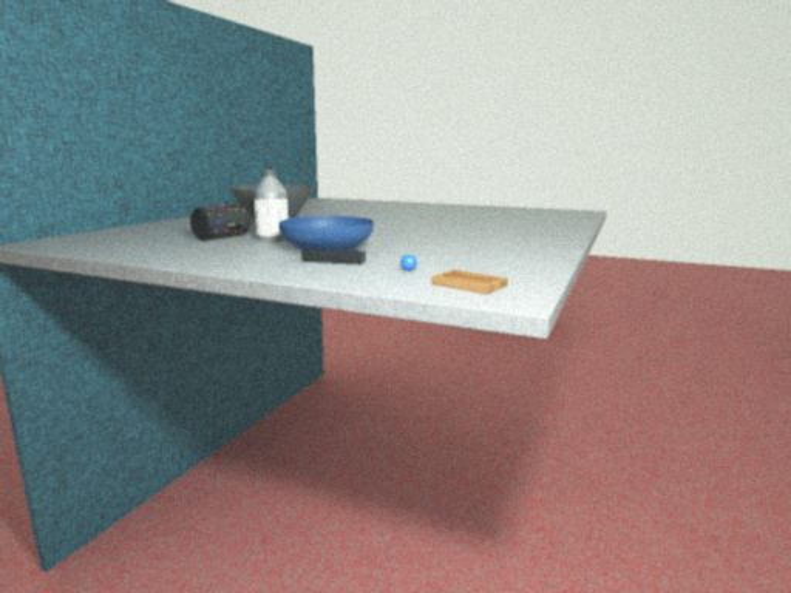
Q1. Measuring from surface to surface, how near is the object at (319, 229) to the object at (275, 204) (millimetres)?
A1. about 44 mm

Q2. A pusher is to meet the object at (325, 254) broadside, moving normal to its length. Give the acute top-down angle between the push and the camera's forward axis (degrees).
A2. about 13°

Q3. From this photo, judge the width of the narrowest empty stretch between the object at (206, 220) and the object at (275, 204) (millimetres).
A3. about 32 mm

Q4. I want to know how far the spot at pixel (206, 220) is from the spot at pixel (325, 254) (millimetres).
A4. about 344 mm

